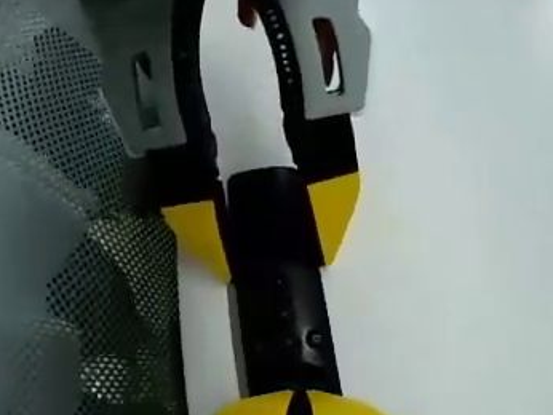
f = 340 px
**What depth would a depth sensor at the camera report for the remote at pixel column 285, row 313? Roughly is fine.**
About 13 cm

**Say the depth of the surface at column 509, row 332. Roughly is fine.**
About 13 cm

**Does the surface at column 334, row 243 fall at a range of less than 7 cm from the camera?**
No

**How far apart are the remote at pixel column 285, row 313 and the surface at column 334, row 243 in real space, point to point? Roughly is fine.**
About 4 cm

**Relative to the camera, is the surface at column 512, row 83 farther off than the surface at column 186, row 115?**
Yes

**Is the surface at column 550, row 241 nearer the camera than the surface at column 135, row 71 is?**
No

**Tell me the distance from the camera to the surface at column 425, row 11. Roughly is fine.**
About 26 cm

